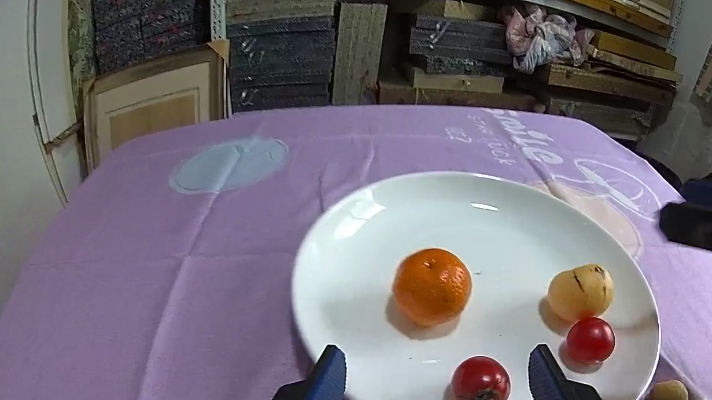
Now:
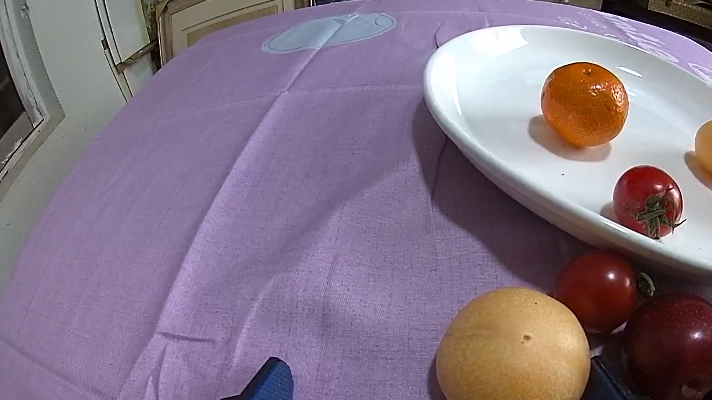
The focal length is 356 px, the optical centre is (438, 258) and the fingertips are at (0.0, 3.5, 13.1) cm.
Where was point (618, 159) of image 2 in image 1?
[467, 328]
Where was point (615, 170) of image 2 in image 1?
[459, 350]
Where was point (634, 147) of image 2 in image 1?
[487, 308]
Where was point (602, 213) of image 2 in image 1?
[444, 392]
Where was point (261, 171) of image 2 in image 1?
[173, 354]
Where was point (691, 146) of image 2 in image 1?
[546, 293]
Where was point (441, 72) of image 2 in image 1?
[304, 266]
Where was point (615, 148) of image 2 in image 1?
[464, 319]
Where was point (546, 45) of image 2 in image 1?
[410, 198]
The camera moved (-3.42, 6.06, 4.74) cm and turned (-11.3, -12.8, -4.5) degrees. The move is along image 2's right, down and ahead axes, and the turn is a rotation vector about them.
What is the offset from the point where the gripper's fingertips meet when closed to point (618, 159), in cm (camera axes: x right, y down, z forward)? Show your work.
Match in image 1: (467, 328)
Lens distortion: too large to triangulate
Depth ≈ 17.8 cm
Right of the camera ≈ 10.2 cm
Down from the camera ≈ -5.7 cm
Offset = (right, down, depth) − fingertips = (10.2, -5.7, 17.8) − (0.0, 3.5, 13.1) = (10.2, -9.2, 4.7) cm
Between the fingers? no
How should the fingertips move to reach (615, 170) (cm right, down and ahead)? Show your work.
Match in image 1: (459, 350)
Lens distortion: too large to triangulate
Depth ≈ 17.2 cm
Right of the camera ≈ 9.6 cm
Down from the camera ≈ -4.8 cm
Offset = (right, down, depth) − fingertips = (9.6, -4.8, 17.2) − (0.0, 3.5, 13.1) = (9.6, -8.3, 4.1) cm
Between the fingers? no
